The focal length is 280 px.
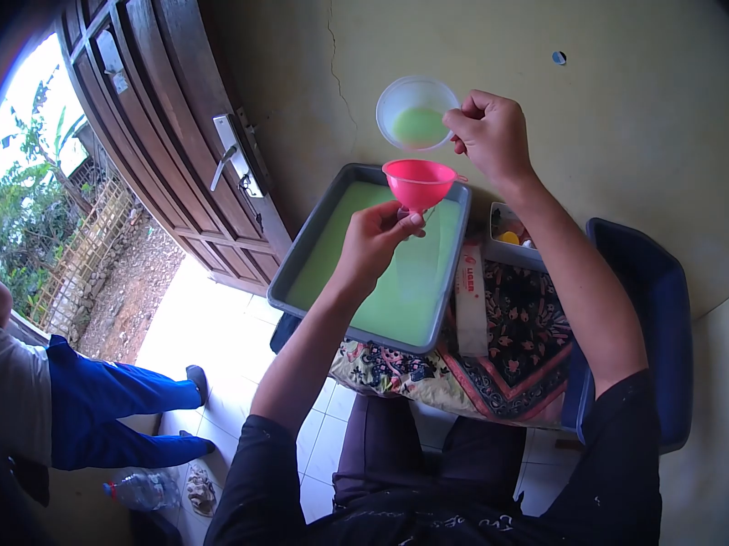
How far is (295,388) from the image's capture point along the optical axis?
12.50 inches

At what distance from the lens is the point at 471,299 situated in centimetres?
54.1

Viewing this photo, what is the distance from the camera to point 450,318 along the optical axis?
21.23 inches

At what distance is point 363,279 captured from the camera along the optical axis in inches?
12.09

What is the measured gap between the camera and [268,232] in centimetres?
80.4

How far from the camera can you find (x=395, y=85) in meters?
0.247

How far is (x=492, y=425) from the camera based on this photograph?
0.638 m

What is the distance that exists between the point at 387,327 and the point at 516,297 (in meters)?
0.322

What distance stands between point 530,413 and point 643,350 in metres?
0.315

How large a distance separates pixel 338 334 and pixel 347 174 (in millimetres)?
421

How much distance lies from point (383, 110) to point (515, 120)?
138 millimetres

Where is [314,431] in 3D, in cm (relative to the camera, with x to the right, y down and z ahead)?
(-22.8, 66.8, 103.8)

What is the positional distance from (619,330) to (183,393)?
1338 millimetres

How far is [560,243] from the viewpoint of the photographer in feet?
0.692

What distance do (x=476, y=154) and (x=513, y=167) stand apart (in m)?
0.038

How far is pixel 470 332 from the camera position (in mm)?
512

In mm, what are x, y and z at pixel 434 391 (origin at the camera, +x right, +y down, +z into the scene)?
(126, 218, 472)

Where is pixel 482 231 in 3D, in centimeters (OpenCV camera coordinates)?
(28.0, -10.4, 62.6)
